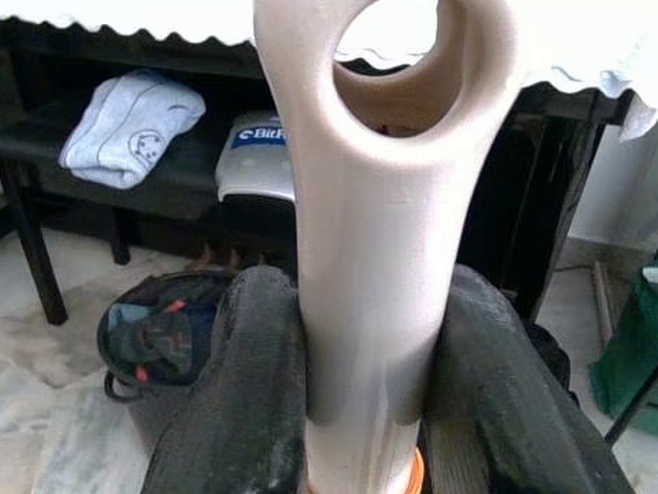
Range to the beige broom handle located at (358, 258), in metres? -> 0.069 metres.
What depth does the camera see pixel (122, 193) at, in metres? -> 0.983 metres.
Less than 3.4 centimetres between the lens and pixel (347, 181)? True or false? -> False.
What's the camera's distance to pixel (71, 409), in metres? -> 1.070 metres.
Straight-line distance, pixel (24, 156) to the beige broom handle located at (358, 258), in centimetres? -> 107.1 centimetres.
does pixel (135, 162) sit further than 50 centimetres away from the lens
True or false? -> True.
